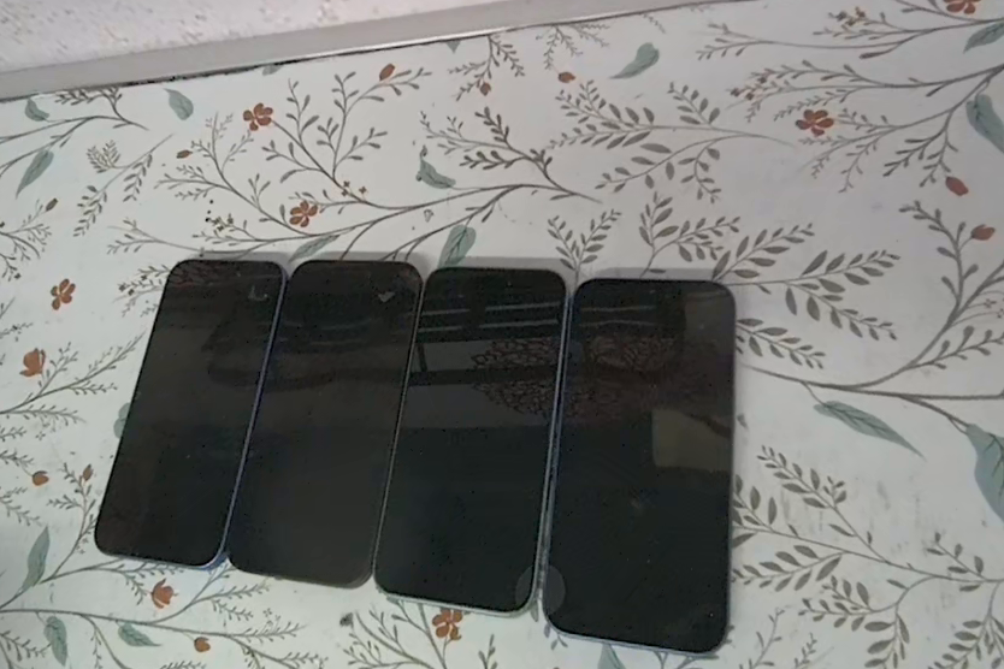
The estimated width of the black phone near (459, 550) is 6.9 centimetres.
